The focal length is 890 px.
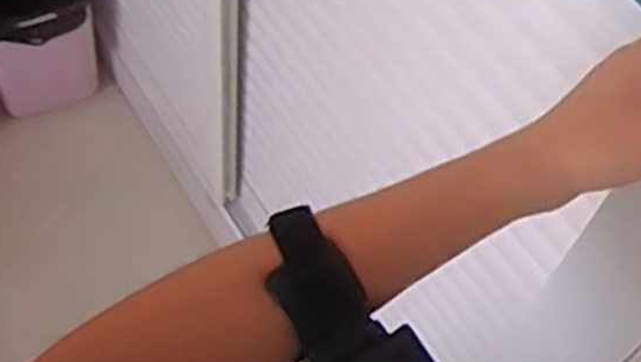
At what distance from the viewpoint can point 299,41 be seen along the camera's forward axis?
3.910 feet

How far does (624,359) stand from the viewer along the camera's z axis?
0.61m

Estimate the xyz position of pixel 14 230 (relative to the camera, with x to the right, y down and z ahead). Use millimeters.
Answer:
(-598, 96, 1714)

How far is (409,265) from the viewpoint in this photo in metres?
0.43

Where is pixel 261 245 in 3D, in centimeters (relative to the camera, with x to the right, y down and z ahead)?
(-2.7, 2.9, 40.8)

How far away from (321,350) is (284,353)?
0.66 inches

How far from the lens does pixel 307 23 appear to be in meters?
1.16

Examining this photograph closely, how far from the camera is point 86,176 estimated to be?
68.64 inches

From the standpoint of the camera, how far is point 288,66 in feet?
4.07

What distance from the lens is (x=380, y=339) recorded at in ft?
1.34

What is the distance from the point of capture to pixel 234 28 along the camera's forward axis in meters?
1.16

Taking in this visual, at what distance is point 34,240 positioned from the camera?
173.2 centimetres

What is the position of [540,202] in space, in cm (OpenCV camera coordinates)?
(10.4, 0.9, 43.4)
